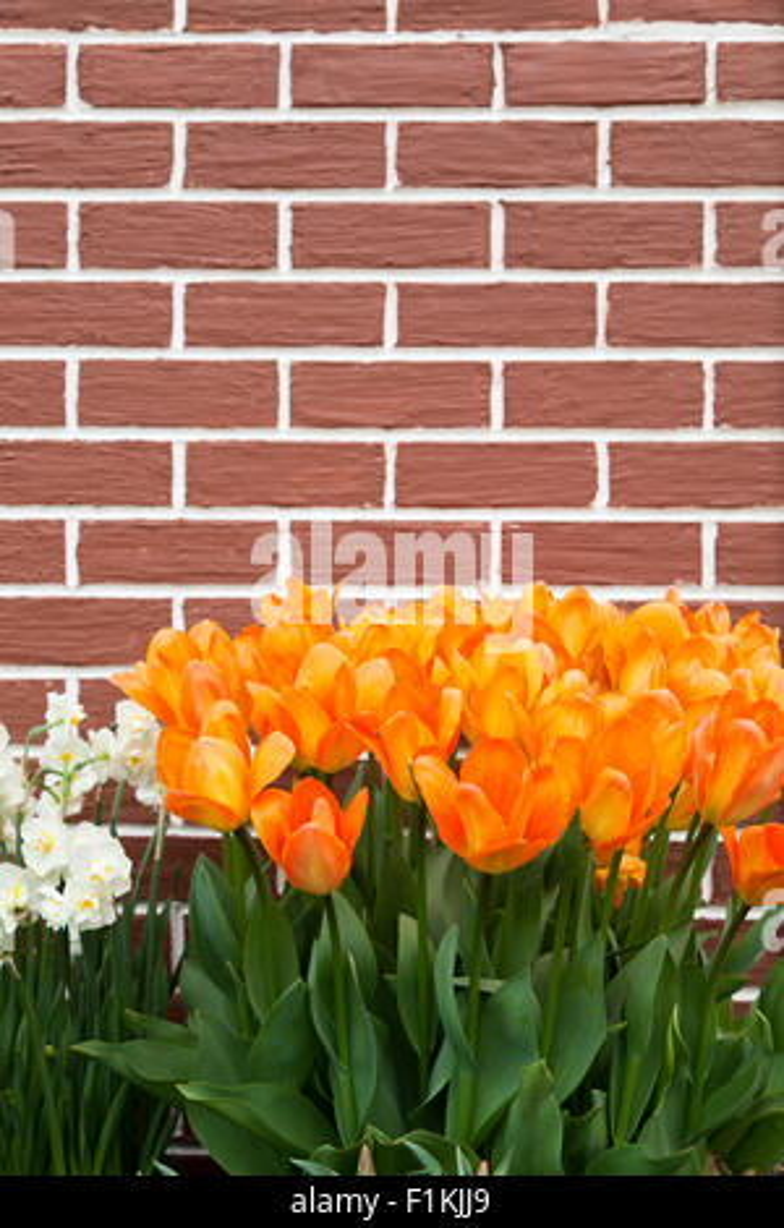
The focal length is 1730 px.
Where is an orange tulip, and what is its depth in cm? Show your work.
Pixel: (631, 769)
Edges: (597, 855), (662, 691)
Span in pixels = sqrt((662 - 597)^2 + (855 - 691)^2) = 176 px
Actual span: about 9.5 cm
Distance = focal length * actual span / span in pixels = 1730 * 9.5 / 176 = 93.4 cm
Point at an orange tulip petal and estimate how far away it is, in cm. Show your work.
Pixel: (440, 798)
Edges: (424, 756), (461, 855)
Span in pixels = sqrt((461 - 424)^2 + (855 - 756)^2) = 106 px
Actual span: about 5.5 cm
Distance = focal length * actual span / span in pixels = 1730 * 5.5 / 106 = 89.8 cm
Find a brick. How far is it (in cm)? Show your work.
Pixel: (286, 314)
Edges: (186, 314), (382, 314)
Span in pixels = 382 - 186 = 196 px
Actual span: about 16.5 cm
Distance = focal length * actual span / span in pixels = 1730 * 16.5 / 196 = 145.6 cm
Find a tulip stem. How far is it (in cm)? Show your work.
Pixel: (422, 949)
Edges: (419, 811), (424, 1096)
Span in pixels = sqrt((424 - 419)^2 + (1096 - 811)^2) = 285 px
Actual span: about 16.1 cm
Distance = focal length * actual span / span in pixels = 1730 * 16.1 / 285 = 97.7 cm
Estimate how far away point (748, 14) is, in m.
1.43
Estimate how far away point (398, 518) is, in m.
1.46
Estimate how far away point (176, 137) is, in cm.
144.3
